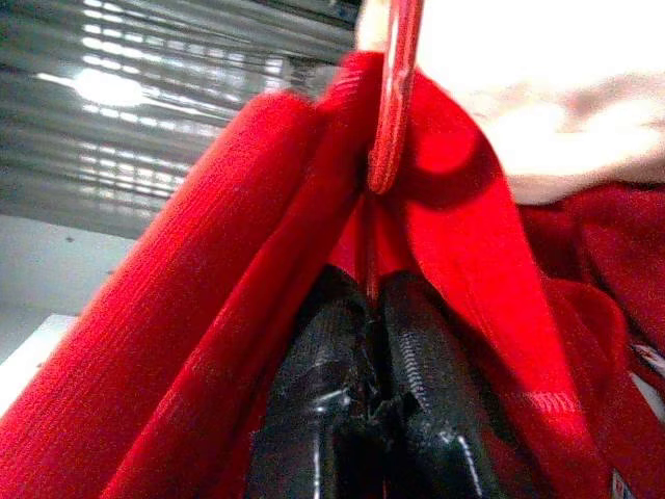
> From this vantage point, how far off is the spot at pixel (407, 61)?
(a) 2 inches
(b) 6 inches
(c) 3 inches
(d) 12 inches
(c) 3 inches
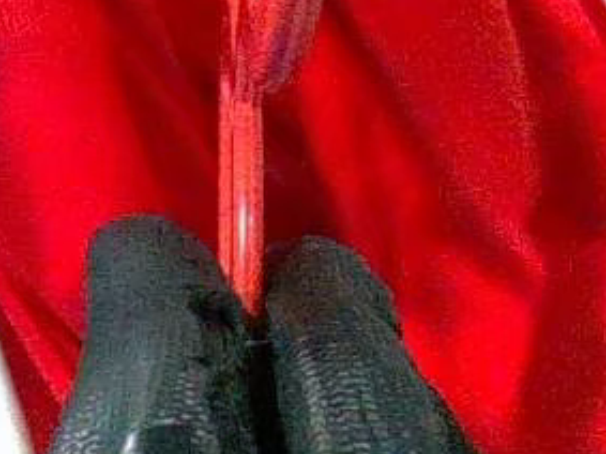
> From this vantage point, how far off is the spot at pixel (157, 99)?
(a) 4 inches
(b) 5 inches
(c) 8 inches
(d) 12 inches
(b) 5 inches
